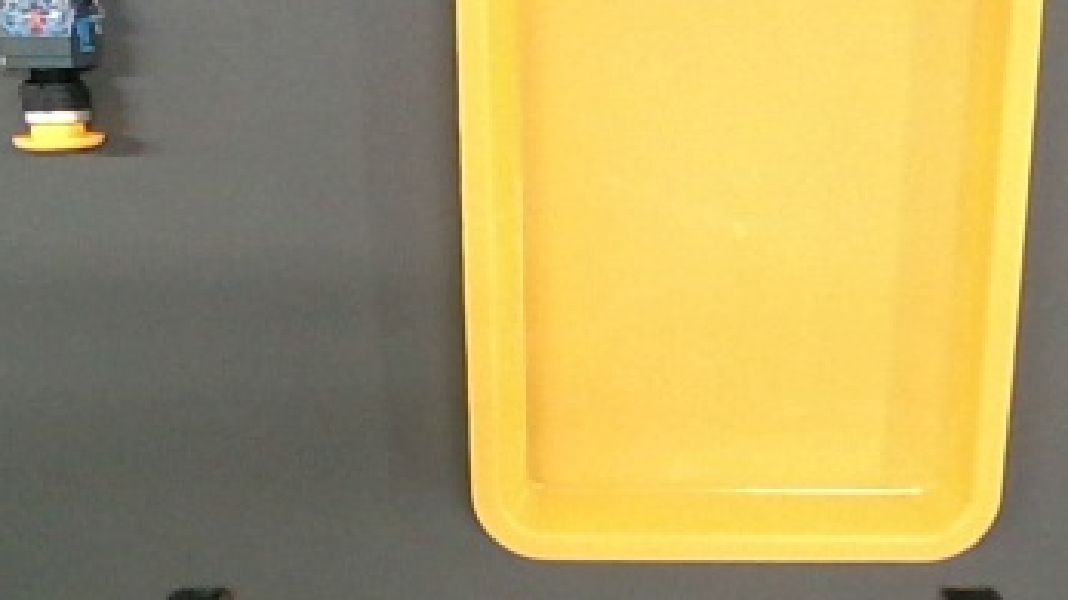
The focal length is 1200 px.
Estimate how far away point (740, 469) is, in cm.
61.9
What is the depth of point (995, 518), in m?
0.627
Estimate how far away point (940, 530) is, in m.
0.600
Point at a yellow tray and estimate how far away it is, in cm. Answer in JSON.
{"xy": [752, 96], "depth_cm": 57.3}
